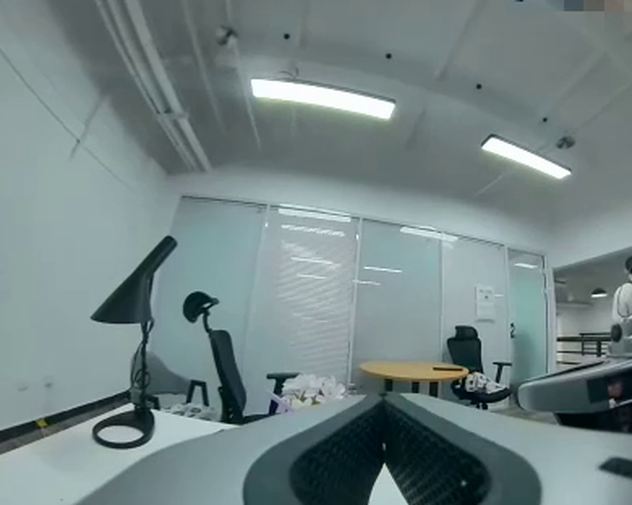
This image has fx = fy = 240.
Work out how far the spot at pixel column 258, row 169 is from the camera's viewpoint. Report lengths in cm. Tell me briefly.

Around 300 cm.

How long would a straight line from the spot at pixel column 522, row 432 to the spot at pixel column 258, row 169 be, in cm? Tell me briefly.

About 324 cm, straight-line.

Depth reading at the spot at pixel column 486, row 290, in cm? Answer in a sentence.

The spot at pixel column 486, row 290 sits about 266 cm away.

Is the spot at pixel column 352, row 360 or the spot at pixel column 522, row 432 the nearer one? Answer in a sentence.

The closer one is the spot at pixel column 522, row 432.

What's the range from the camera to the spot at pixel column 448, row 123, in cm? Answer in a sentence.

The depth is 256 cm.

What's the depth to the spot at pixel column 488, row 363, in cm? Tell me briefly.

About 239 cm.

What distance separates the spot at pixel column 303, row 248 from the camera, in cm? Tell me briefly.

About 274 cm from the camera.

